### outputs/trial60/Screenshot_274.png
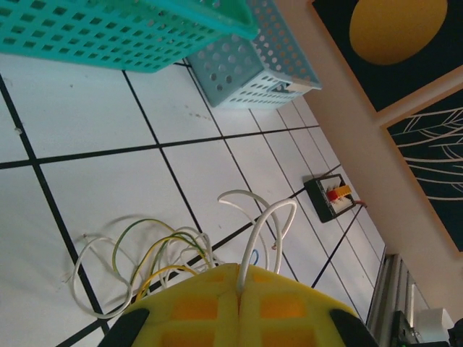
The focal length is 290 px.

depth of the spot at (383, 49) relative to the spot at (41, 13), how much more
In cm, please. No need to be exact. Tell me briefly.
The spot at (383, 49) is farther by 47 centimeters.
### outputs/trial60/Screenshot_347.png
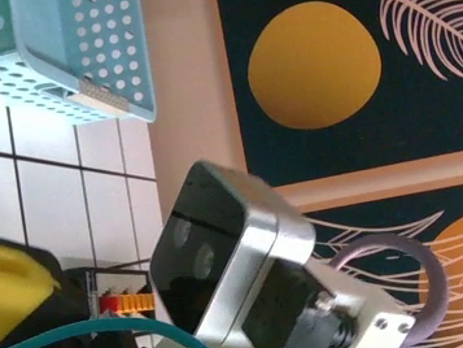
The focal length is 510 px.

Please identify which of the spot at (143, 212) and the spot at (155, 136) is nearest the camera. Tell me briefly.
The spot at (143, 212) is nearer.
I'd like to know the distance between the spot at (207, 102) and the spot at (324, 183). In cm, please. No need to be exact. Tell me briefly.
My estimate is 21 centimeters.
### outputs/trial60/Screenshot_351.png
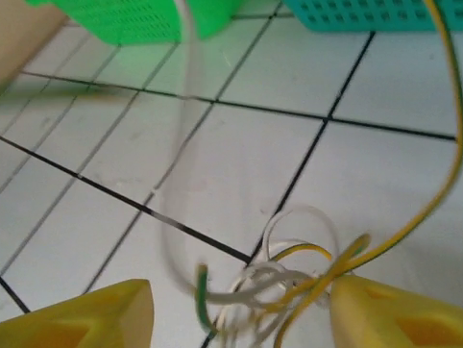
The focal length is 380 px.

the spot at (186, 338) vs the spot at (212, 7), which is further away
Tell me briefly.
The spot at (212, 7) is more distant.
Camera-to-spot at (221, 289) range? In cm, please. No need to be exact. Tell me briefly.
Roughly 21 centimeters.
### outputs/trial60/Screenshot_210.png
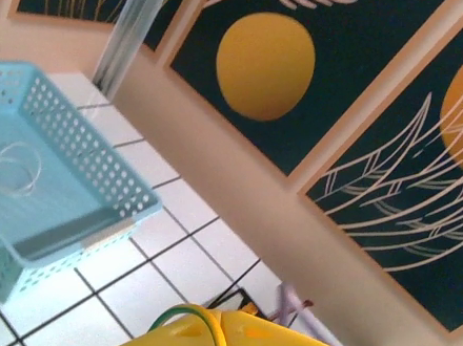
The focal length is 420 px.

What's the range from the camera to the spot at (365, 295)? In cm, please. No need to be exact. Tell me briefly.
Somewhere near 70 centimeters.
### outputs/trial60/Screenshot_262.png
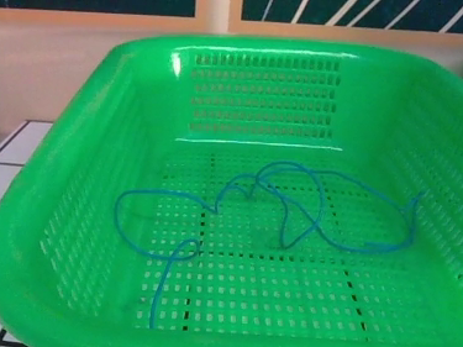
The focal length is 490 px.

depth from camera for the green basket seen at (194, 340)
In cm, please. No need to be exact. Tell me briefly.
Around 13 centimeters.
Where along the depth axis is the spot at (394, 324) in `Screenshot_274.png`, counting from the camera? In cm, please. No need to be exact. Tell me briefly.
Roughly 46 centimeters.
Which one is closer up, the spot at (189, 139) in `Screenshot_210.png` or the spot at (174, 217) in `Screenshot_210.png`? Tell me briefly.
the spot at (174, 217) in `Screenshot_210.png`
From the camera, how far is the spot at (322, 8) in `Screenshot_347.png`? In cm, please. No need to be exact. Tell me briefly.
Depth: 72 centimeters.
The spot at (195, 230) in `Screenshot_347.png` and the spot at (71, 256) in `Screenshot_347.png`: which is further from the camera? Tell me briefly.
Farther: the spot at (71, 256) in `Screenshot_347.png`
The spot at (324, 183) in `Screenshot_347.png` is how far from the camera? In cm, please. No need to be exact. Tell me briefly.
I'd estimate 70 centimeters.
